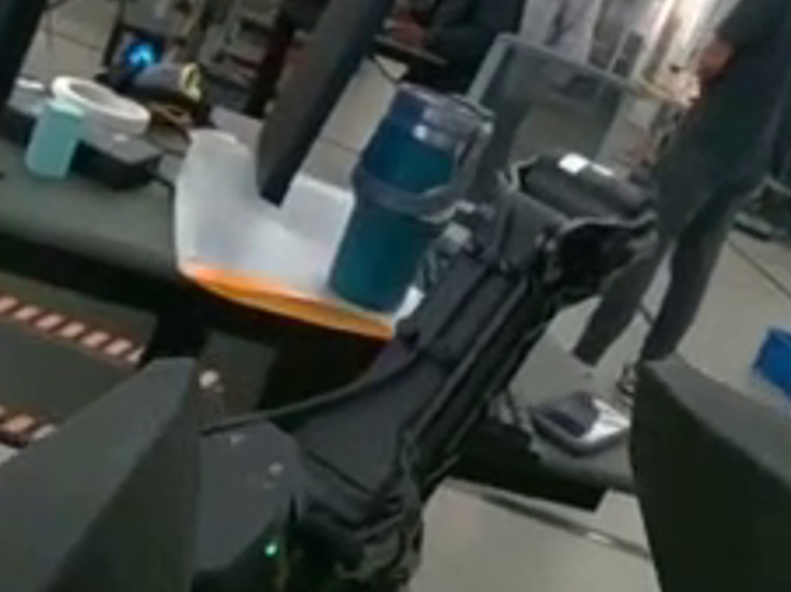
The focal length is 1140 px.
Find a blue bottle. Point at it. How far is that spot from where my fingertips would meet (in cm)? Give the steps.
Where the fingertips would meet: pixel (423, 408), depth ≈ 11.0 cm
Blue bottle: pixel (421, 152), depth ≈ 90.2 cm
Ahead = object depth - fingertip depth = 90.2 - 11.0 = 79.2 cm
Right of the fingertips ≈ 7.2 cm
Down from the fingertips ≈ -6.5 cm
Straight-line distance = √(ahead² + right² + down²) = √(79.2² + 7.2² + (-6.5)²) = 79.8 cm
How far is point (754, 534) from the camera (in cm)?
8.1
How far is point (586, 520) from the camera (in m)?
2.940
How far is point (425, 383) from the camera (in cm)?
59.5
